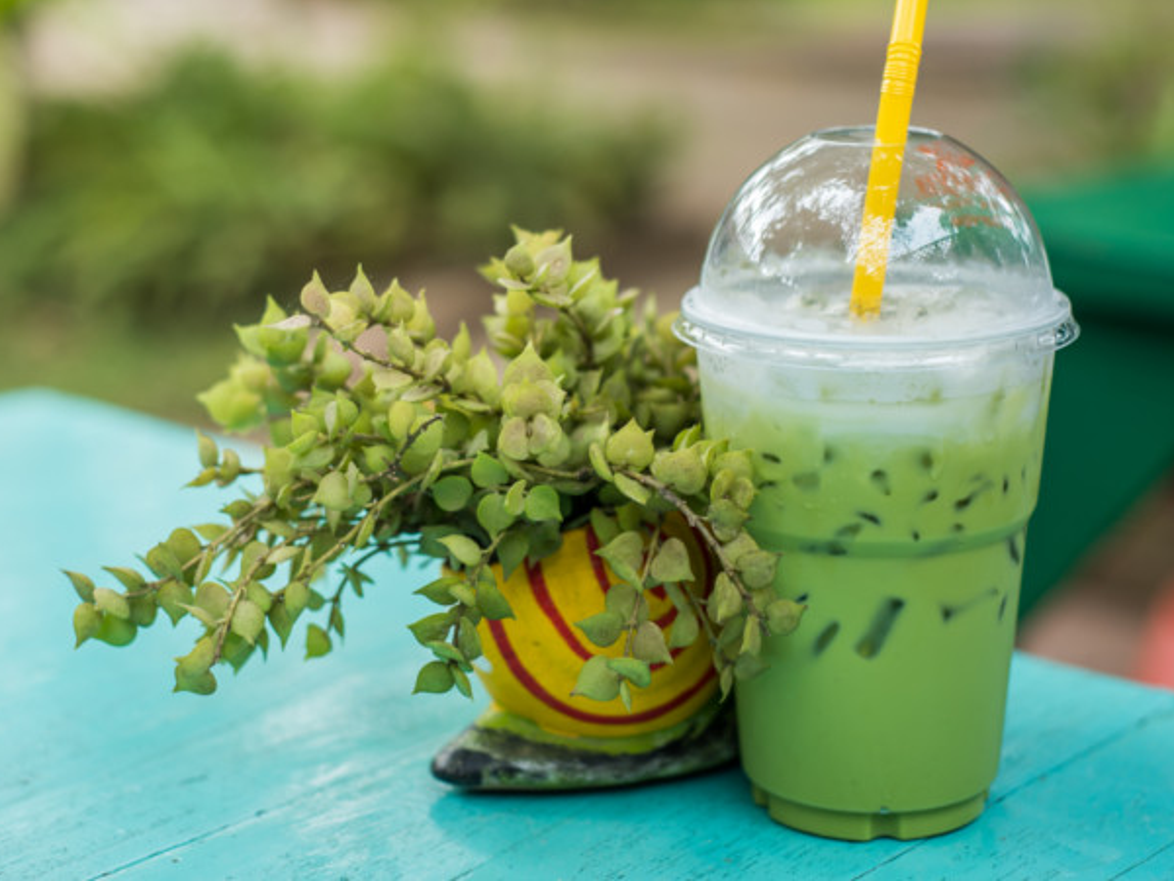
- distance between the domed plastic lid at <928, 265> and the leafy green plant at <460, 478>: 0.125 m.
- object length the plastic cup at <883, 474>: 0.172 m.
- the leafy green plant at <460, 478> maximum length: 0.169 m.
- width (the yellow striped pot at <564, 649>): 0.061 m.
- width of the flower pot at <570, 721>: 0.065 m.
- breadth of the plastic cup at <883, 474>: 0.079 m.
